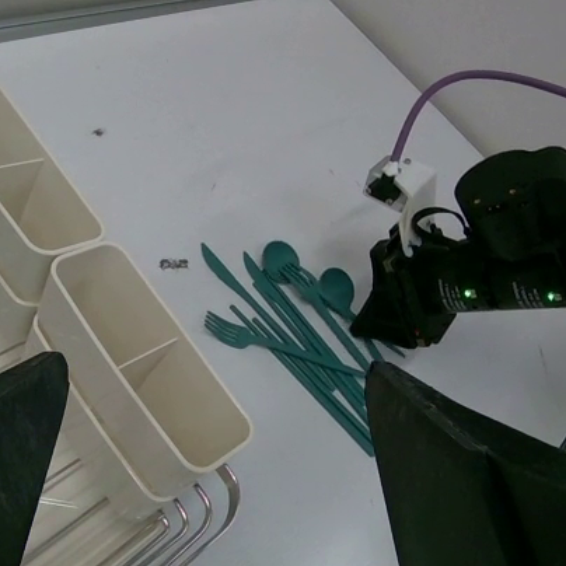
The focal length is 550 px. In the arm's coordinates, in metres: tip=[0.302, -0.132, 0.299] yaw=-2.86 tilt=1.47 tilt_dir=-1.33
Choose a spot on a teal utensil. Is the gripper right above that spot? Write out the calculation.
Teal utensil: at (230, 334)
Going straight down, the gripper lands at: (84, 545)
Gap right in the picture ≈ 0.103 m
Gap up in the picture ≈ 0.188 m
Picture right, in the arm's axes = (cos(yaw), sin(yaw)) = (cos(-2.86), sin(-2.86)) = (-0.961, -0.278)
Picture up, in the arm's axes = (-sin(yaw), cos(yaw)) = (0.278, -0.961)
Move = gap right · picture right + gap up · picture up = 0.103 · (-0.961, -0.278) + 0.188 · (0.278, -0.961) = (-0.047, -0.209) m
New position = tip + move = (0.302, -0.132) + (-0.047, -0.209) = (0.255, -0.341) m
Length of the move = √((-0.047)² + (-0.209)²) = 0.214 m
Lined up (within 0.02 m)? 0.214 ≥ 0.02, so no
